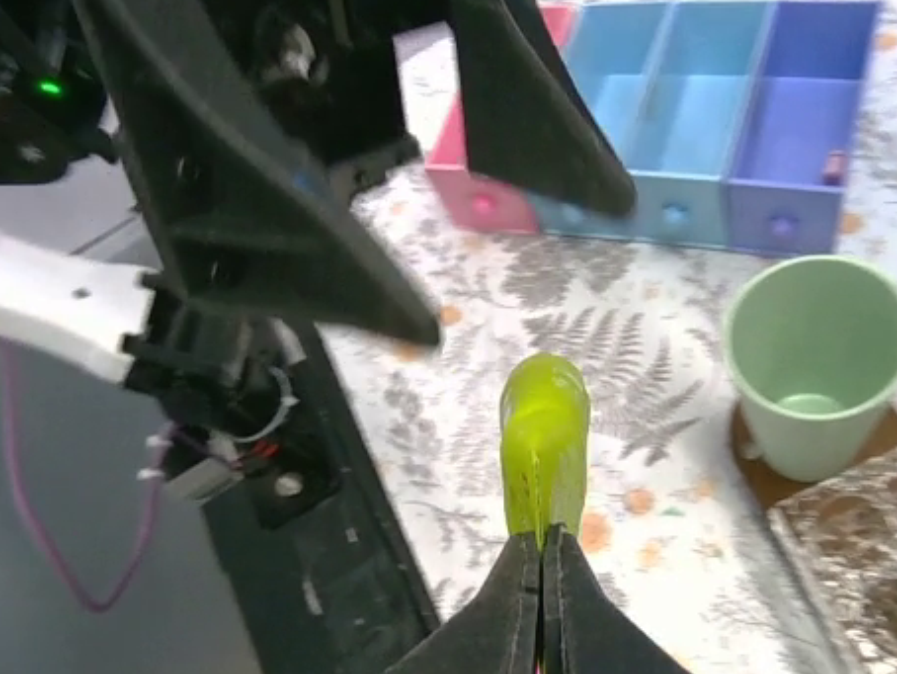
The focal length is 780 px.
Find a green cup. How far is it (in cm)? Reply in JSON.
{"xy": [820, 327], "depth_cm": 42.0}
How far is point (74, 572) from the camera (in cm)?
62.4
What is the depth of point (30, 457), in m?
0.68
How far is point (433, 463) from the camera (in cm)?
56.9
